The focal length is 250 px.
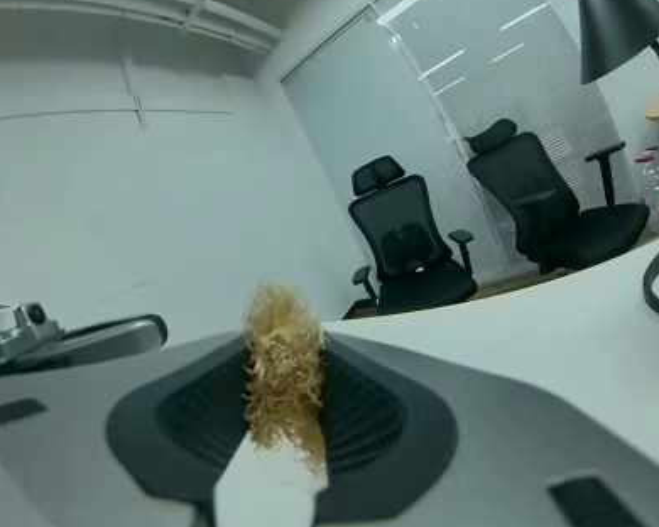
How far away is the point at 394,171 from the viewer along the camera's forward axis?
1.521m

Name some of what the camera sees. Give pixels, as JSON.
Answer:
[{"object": "scrubber", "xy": [286, 382]}]

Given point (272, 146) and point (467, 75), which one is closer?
point (467, 75)

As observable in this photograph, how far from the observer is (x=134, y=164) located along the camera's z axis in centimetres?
116.3

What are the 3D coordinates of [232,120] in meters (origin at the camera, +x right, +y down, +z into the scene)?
(-0.795, -1.173, 1.793)

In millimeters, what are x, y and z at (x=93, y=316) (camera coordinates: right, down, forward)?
(-1086, 309, 922)

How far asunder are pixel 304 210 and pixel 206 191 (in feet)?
2.984

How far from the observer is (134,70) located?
1.174 metres

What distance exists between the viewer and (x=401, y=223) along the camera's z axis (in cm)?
157.3

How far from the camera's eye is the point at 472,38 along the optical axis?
123.5cm

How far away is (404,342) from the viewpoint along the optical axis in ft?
1.505

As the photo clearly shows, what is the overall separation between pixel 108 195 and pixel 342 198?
1.801 meters

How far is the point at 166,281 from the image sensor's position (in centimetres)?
123.3

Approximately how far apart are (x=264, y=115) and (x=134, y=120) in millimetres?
1237

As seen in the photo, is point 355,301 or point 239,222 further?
point 355,301

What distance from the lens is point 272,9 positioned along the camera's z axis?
1.692m

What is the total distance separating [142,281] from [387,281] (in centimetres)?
143.7
